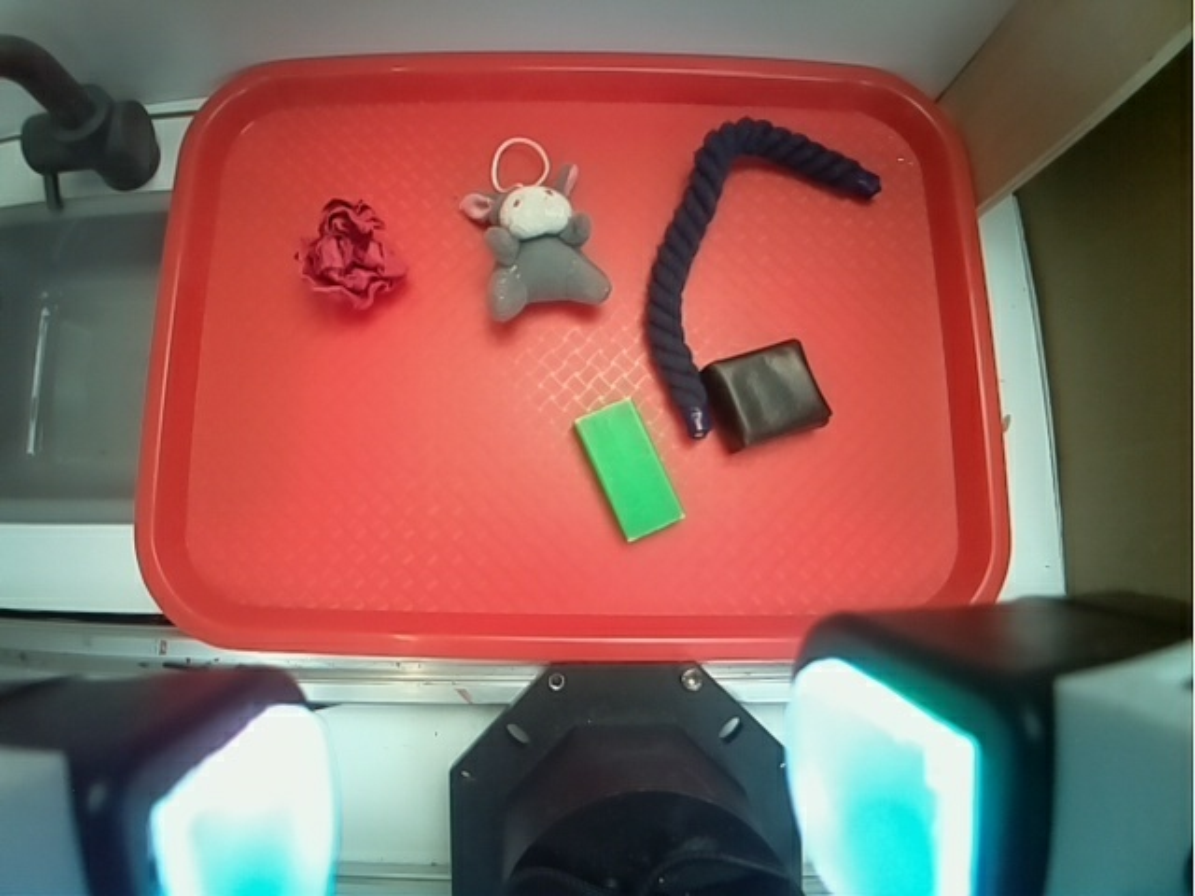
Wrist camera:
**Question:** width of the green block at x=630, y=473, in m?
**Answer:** approximately 0.030 m

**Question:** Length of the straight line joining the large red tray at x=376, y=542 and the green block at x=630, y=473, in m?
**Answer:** approximately 0.125 m

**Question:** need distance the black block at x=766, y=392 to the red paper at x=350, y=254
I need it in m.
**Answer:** approximately 0.200 m

